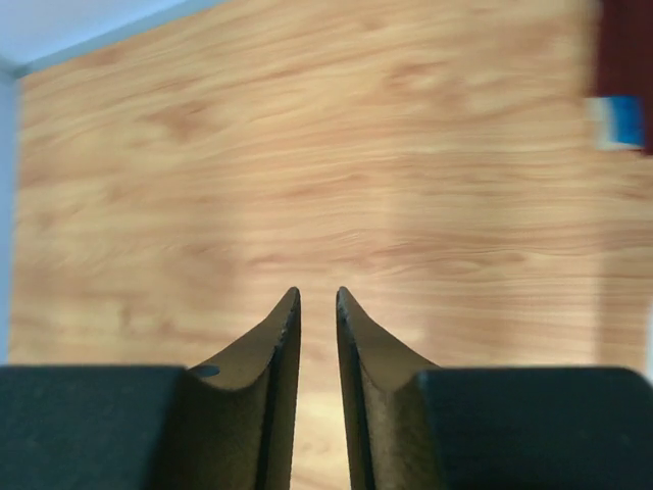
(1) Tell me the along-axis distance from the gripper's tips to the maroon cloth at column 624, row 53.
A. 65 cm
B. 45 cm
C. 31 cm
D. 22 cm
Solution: D
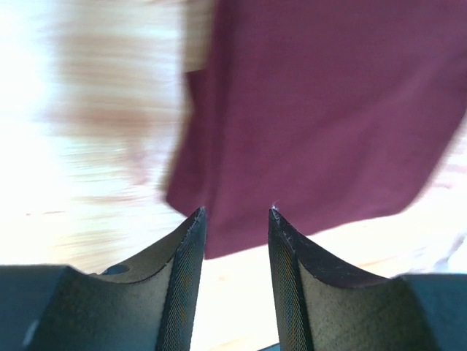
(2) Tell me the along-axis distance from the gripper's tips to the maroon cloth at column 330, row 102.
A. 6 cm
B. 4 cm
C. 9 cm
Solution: C
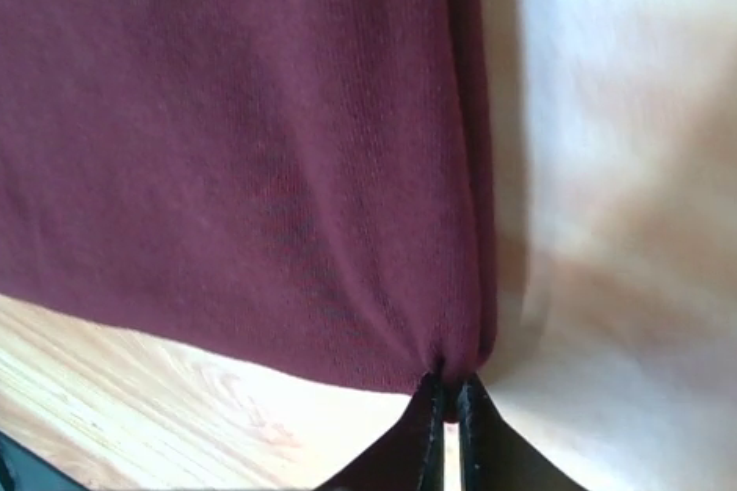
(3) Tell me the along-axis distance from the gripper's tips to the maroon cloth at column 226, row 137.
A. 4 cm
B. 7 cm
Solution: A
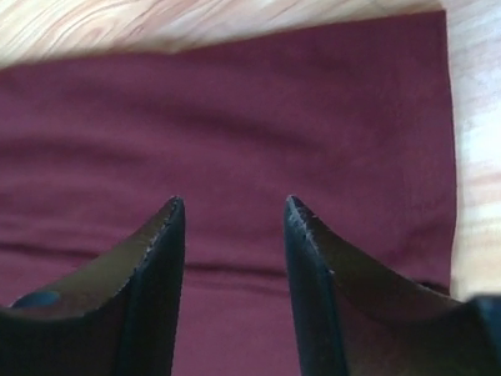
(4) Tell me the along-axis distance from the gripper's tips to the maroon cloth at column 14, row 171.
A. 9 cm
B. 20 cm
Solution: A
